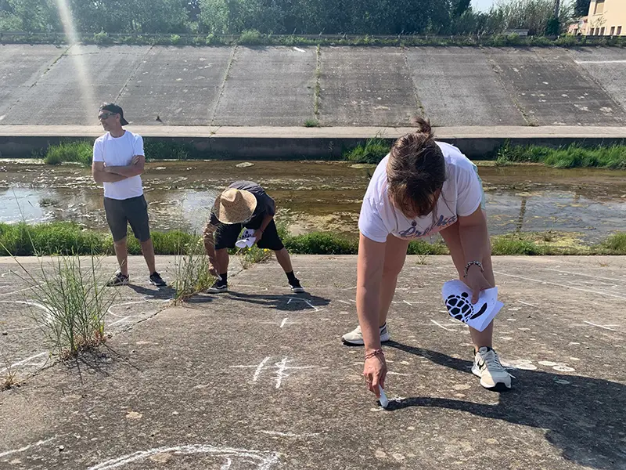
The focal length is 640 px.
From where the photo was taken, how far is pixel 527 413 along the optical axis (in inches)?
122

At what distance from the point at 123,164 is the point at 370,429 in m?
4.37

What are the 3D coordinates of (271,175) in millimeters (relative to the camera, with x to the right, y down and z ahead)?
(-1118, -1608, 17328)

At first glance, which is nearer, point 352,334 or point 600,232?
point 352,334

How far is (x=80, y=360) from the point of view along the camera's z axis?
3717 millimetres

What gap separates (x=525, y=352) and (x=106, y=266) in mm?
5186

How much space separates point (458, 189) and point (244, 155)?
1714cm

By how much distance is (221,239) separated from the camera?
6082 mm

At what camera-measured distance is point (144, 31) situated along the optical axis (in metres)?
33.8

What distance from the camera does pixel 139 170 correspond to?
20.8 feet

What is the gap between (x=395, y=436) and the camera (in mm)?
2887

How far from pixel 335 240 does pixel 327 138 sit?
10587 mm

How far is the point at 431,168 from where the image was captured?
8.88 ft

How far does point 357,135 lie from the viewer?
20.9 meters

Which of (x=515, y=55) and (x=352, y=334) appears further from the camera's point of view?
(x=515, y=55)

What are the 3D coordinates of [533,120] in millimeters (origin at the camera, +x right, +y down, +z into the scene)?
(8033, -4181, 23219)

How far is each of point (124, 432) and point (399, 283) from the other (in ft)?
13.4

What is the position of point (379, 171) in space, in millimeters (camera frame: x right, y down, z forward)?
(327, -311, 3146)

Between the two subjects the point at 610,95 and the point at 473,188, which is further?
the point at 610,95

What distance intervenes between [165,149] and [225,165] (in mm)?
2309

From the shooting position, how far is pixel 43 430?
293 centimetres

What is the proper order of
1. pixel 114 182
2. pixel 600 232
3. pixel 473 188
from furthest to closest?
pixel 600 232, pixel 114 182, pixel 473 188

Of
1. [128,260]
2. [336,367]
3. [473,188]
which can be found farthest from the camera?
[128,260]
